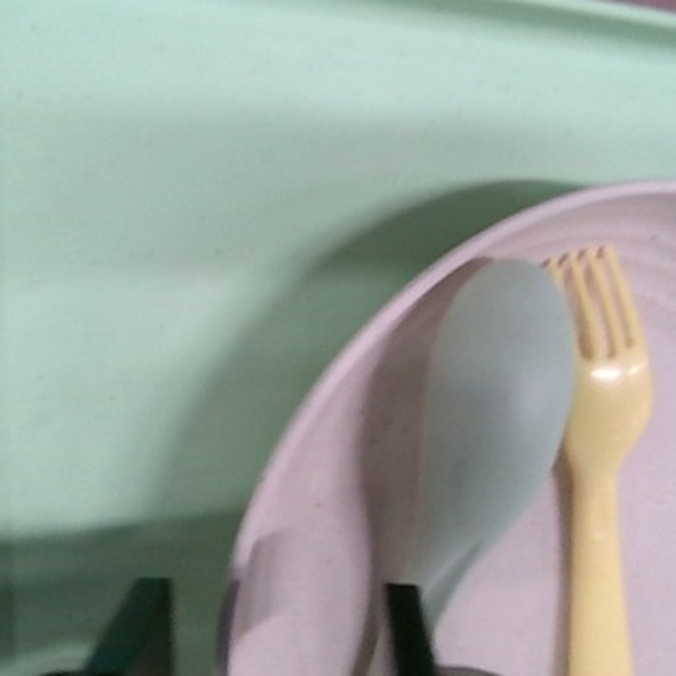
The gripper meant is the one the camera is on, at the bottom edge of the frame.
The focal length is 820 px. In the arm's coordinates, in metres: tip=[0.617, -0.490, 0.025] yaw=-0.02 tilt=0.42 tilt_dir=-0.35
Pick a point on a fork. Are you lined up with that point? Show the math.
Fork: pixel (611, 399)
Where the gripper would land: (252, 621)
Gap right in the image ≈ 0.089 m
Gap up in the image ≈ 0.042 m
Image right, in the arm's axes = (cos(yaw), sin(yaw)) = (cos(-0.02), sin(-0.02)) = (1.000, -0.020)
Image up, in the arm's axes = (-sin(yaw), cos(yaw)) = (0.020, 1.000)
Move = gap right · image right + gap up · image up = 0.089 · (1.000, -0.020) + 0.042 · (0.020, 1.000) = (0.090, 0.040) m
Goal = tip + move = (0.617, -0.490) + (0.090, 0.040) = (0.707, -0.450) m
Length of the move = √(0.090² + 0.040²) = 0.098 m
Lined up (within 0.02 m)? 0.098 ≥ 0.02, so no
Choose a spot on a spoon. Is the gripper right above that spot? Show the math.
Spoon: pixel (500, 363)
Where the gripper would land: (252, 621)
Gap right in the image ≈ 0.049 m
Gap up in the image ≈ 0.057 m
Image right, in the arm's axes = (cos(yaw), sin(yaw)) = (cos(-0.02), sin(-0.02)) = (1.000, -0.020)
Image up, in the arm's axes = (-sin(yaw), cos(yaw)) = (0.020, 1.000)
Move = gap right · image right + gap up · image up = 0.049 · (1.000, -0.020) + 0.057 · (0.020, 1.000) = (0.050, 0.056) m
Goal = tip + move = (0.617, -0.490) + (0.050, 0.056) = (0.667, -0.434) m
Length of the move = √(0.050² + 0.056²) = 0.075 m
Lined up (within 0.02 m)? 0.075 ≥ 0.02, so no
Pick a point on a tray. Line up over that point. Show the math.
Tray: pixel (148, 156)
Where the gripper would land: (252, 621)
Gap right in the image ≈ -0.015 m
Gap up in the image ≈ 0.100 m
Image right, in the arm's axes = (cos(yaw), sin(yaw)) = (cos(-0.02), sin(-0.02)) = (1.000, -0.020)
Image up, in the arm's axes = (-sin(yaw), cos(yaw)) = (0.020, 1.000)
Move = gap right · image right + gap up · image up = -0.015 · (1.000, -0.020) + 0.100 · (0.020, 1.000) = (-0.013, 0.100) m
Goal = tip + move = (0.617, -0.490) + (-0.013, 0.100) = (0.604, -0.390) m
Length of the move = √((-0.013)² + 0.100²) = 0.101 m
Lined up before moving (within 0.02 m)? 0.101 ≥ 0.02, so no
